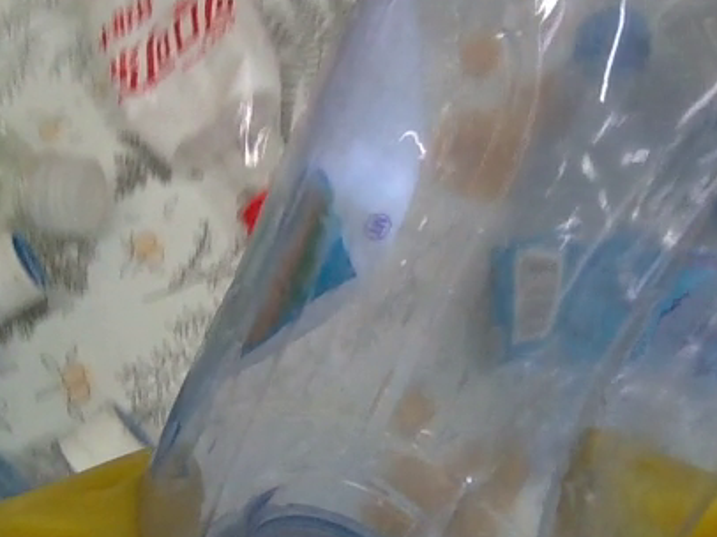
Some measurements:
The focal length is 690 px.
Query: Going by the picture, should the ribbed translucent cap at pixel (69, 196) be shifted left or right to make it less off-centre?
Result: Right
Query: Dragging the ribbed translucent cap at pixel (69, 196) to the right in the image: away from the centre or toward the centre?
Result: Toward the centre
